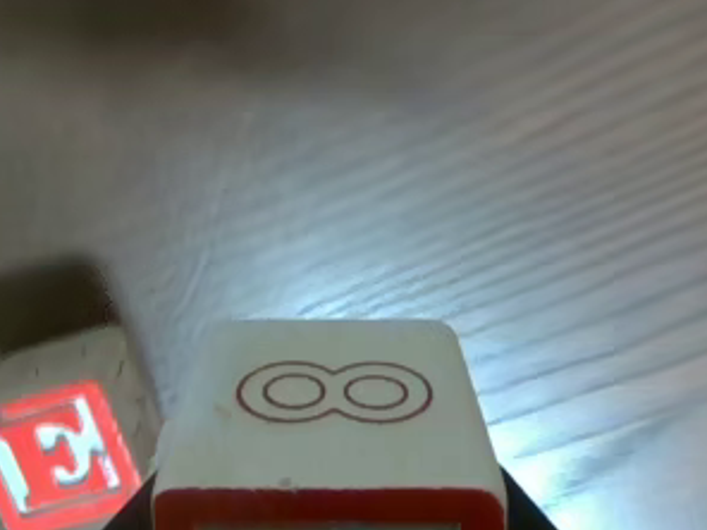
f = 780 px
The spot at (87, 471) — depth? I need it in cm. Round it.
16

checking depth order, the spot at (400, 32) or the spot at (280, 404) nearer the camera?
spot at (280, 404)

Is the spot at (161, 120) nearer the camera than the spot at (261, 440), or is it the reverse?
spot at (261, 440)

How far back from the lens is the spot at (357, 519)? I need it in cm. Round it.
7

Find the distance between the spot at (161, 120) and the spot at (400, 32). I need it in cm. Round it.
6

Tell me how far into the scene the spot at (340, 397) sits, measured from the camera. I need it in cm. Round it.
8

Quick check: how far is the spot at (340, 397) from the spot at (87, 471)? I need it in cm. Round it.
10

